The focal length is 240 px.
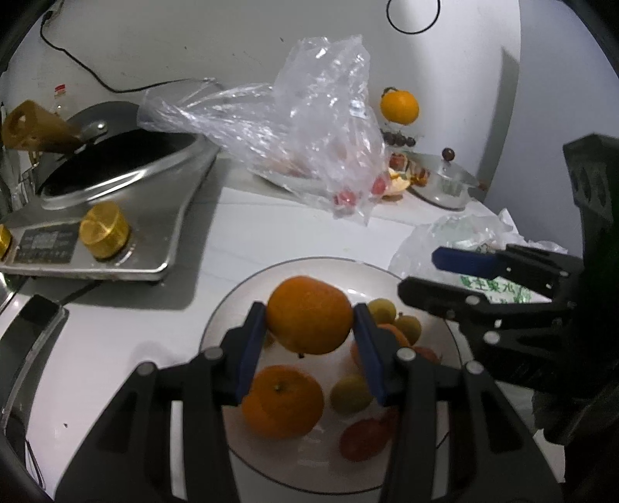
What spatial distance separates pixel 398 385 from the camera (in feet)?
0.205

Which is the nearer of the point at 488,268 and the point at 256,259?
the point at 488,268

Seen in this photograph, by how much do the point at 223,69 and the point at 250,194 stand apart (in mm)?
344

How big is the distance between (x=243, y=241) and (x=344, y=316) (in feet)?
0.608

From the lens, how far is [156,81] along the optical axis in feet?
1.177

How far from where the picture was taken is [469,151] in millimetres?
696

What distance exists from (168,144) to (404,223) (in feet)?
1.150

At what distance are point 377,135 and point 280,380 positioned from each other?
1.176ft

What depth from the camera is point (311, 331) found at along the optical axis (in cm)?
9.7

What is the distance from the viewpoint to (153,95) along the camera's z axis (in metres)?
0.232

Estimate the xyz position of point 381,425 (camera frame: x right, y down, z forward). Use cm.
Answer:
(4.1, 9.7, 10.0)

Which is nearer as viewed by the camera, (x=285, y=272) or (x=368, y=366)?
(x=368, y=366)

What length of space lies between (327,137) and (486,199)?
0.611m

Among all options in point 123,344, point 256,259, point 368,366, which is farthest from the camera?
point 256,259

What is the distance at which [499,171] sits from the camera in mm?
506

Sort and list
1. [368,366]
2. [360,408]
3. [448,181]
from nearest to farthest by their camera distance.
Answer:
1. [368,366]
2. [360,408]
3. [448,181]

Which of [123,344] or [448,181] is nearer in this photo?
[123,344]

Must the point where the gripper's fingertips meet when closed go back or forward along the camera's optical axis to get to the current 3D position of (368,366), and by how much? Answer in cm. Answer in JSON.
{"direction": "back", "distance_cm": 5.2}

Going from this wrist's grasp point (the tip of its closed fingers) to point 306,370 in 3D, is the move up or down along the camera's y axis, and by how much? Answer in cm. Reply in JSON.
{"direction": "down", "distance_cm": 4.8}

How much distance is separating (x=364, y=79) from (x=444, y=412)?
410mm

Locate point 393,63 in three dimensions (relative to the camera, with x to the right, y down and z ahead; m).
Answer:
(0.232, -0.506, 0.462)

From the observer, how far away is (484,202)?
0.586m

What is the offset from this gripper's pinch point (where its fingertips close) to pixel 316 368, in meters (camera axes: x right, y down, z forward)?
(0.006, 0.047, 0.018)

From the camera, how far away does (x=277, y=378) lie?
0.105 meters

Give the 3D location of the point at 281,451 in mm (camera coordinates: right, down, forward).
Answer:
(-15, 114, 97)

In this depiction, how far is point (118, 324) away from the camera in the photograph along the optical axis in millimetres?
151

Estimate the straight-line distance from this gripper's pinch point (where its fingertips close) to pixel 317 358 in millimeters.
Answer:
49
